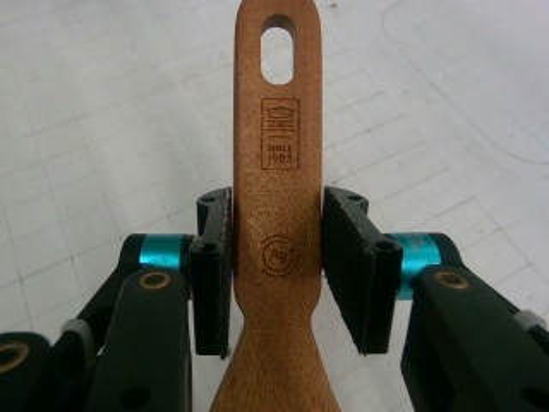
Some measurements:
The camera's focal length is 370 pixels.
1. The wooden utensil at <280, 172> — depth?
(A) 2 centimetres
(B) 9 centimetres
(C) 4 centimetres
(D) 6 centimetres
(B)
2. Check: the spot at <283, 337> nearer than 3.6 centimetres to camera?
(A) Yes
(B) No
(B)
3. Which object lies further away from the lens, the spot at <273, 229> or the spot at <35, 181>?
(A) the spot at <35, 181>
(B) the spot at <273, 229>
(A)
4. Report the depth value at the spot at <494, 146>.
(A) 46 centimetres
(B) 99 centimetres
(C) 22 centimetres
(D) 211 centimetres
(C)
